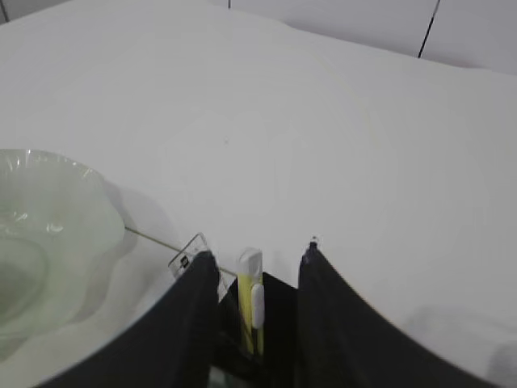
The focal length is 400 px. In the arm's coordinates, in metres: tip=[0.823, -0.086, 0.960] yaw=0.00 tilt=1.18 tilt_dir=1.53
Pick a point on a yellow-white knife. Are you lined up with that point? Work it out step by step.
Yellow-white knife: at (250, 301)
Going straight down, the gripper lands at: (237, 374)
Offset right in the picture: about 0.007 m
Offset up in the picture: about 0.037 m
Picture right, in the arm's axes = (cos(yaw), sin(yaw)) = (cos(0.00), sin(0.00)) = (1.000, 0.000)
Picture up, in the arm's axes = (-sin(yaw), cos(yaw)) = (0.000, 1.000)
Move = offset right * picture right + offset up * picture up = 0.007 * (1.000, 0.000) + 0.037 * (0.000, 1.000) = (0.007, 0.037) m
New position = tip + move = (0.823, -0.086) + (0.007, 0.037) = (0.830, -0.049) m
Distance to move = sqrt(0.007^2 + 0.037^2) = 0.038 m
Lined up (within 0.02 m)? 0.038 >= 0.02, so no
